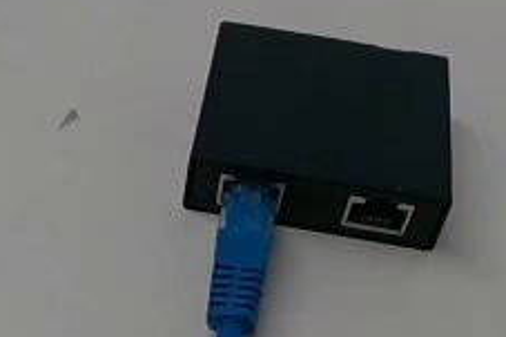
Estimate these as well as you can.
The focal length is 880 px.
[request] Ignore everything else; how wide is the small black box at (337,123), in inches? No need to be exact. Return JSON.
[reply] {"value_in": 2}
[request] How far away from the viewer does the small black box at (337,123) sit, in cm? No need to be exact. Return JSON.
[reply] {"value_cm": 19}
